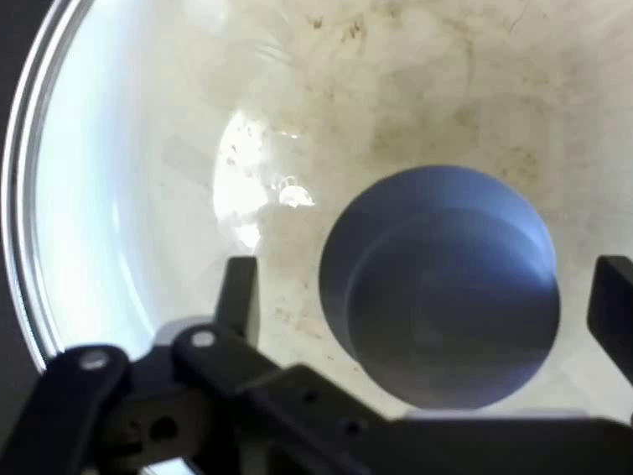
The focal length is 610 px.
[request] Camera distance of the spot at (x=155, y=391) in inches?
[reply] Around 4.4 inches.
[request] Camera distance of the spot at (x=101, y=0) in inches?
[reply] Around 7.4 inches.
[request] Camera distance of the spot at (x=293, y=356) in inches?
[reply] Around 11.6 inches.
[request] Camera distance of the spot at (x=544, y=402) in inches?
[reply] Around 11.8 inches.
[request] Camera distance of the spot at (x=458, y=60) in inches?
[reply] Around 9.9 inches.
